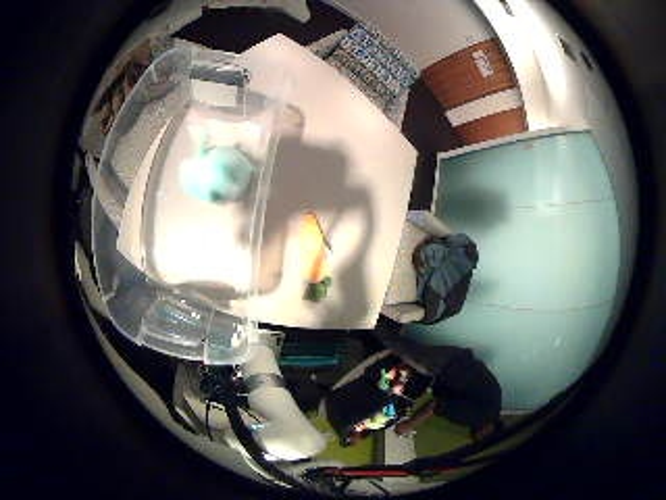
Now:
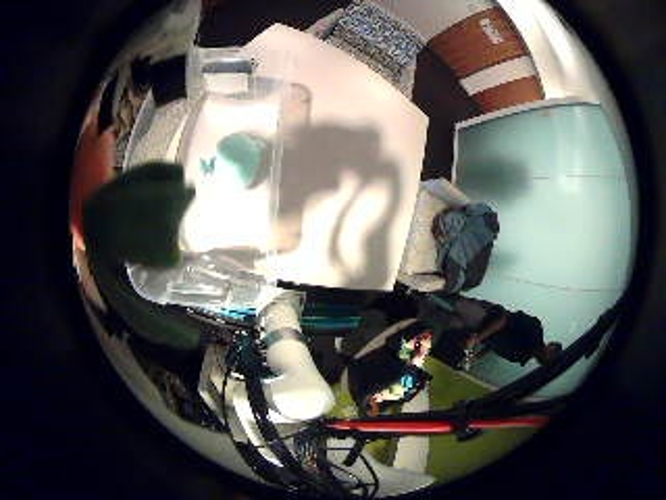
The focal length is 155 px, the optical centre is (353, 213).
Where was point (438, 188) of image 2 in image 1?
[419, 219]
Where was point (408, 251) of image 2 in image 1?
[392, 281]
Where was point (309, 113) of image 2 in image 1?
[301, 137]
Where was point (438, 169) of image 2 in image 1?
[417, 201]
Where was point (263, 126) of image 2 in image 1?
[251, 144]
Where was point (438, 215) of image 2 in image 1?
[419, 246]
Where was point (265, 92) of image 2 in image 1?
[256, 108]
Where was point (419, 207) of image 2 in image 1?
[402, 238]
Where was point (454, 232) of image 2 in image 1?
[435, 262]
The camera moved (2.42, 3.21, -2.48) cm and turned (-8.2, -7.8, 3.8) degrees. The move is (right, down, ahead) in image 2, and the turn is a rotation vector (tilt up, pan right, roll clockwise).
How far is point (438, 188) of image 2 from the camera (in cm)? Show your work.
In image 1: (419, 219)
Lens distortion: too large to triangulate
Depth by eye ≈ 108.1 cm
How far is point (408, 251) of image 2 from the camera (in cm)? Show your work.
In image 1: (392, 281)
Lens distortion: small
Corrected for the turn = (392, 281) rotated by (8.2, 7.8, -3.8) degrees = (417, 255)
Shift in x = 417 - 408 = 9 px, too small to triangulate
Depth by eye ≈ 110.0 cm
